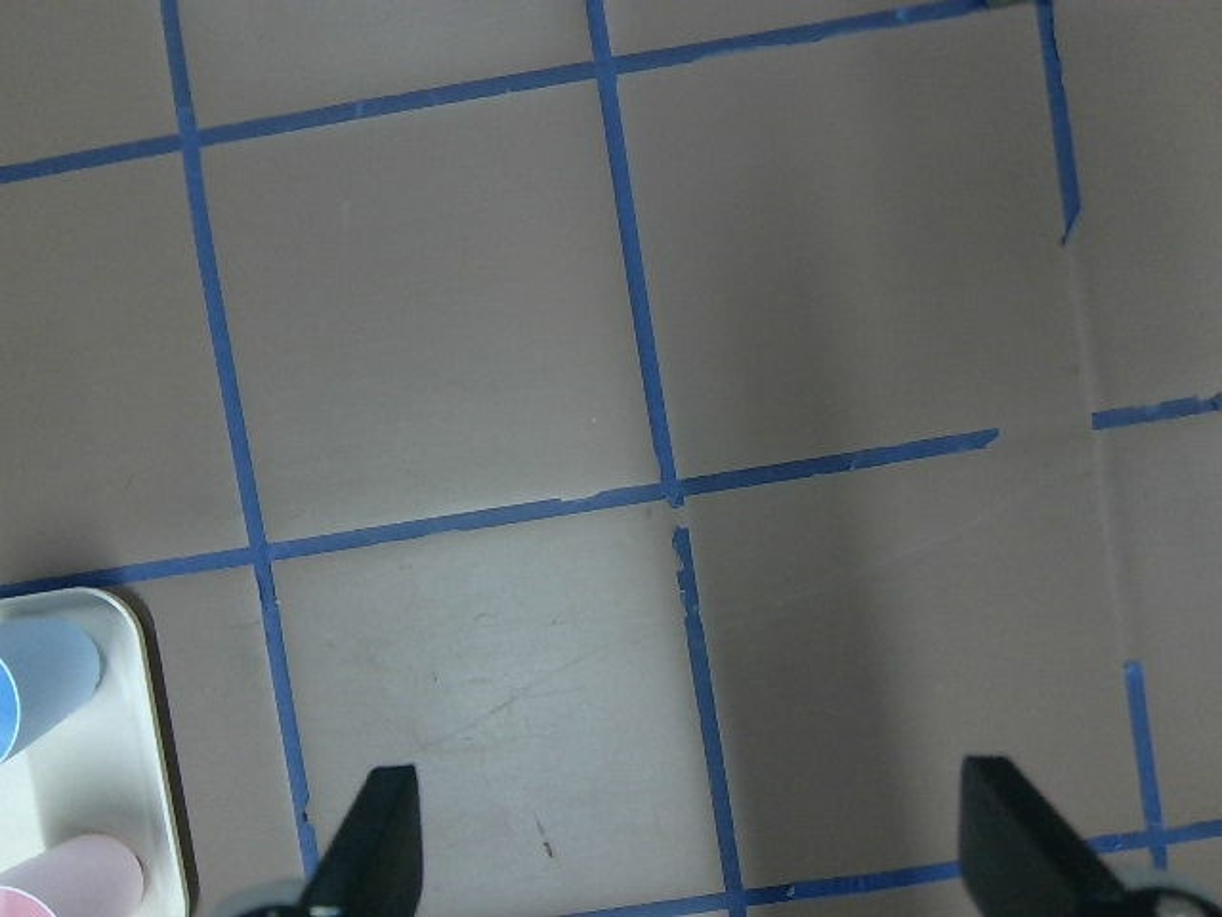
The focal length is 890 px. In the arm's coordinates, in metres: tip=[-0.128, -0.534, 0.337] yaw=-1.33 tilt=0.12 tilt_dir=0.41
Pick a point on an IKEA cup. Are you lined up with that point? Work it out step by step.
IKEA cup: at (48, 658)
Going straight down, the gripper lands at: (657, 568)
Gap right in the picture ≈ -0.321 m
Gap up in the picture ≈ -0.037 m
Picture right, in the arm's axes = (cos(yaw), sin(yaw)) = (cos(-1.33), sin(-1.33)) = (0.238, -0.971)
Picture up, in the arm's axes = (-sin(yaw), cos(yaw)) = (0.971, 0.238)
Move = gap right × picture right + gap up × picture up = -0.321 × (0.238, -0.971) + (-0.037) × (0.971, 0.238) = (-0.112, 0.303) m
Target = tip + move = (-0.128, -0.534) + (-0.112, 0.303) = (-0.240, -0.231) m
Distance to move = √((-0.112)² + 0.303²) = 0.323 m
Lined up (within 0.02 m)? 0.323 ≥ 0.02, so no
